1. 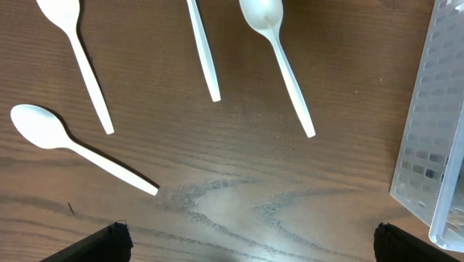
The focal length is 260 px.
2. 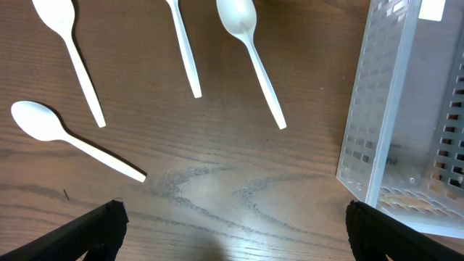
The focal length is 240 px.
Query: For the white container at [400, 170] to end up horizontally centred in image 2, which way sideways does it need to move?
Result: left
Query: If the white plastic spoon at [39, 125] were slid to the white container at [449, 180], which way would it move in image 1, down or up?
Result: down
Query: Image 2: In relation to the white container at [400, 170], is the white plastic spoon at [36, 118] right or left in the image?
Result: left
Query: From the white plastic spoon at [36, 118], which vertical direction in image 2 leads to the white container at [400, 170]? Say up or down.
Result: down
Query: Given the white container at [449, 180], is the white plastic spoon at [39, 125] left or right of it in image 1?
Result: left
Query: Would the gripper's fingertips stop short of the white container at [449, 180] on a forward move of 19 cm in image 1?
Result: no
